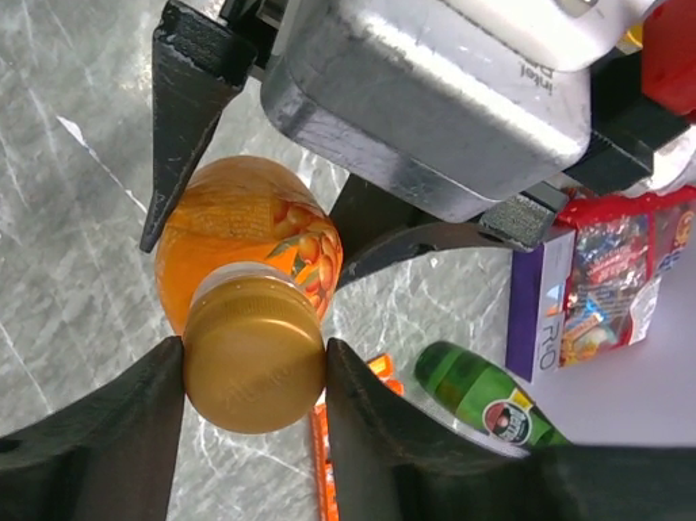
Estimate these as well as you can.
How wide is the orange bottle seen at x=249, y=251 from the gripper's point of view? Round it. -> ~6 cm
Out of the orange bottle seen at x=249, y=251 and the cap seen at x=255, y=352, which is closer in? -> The cap
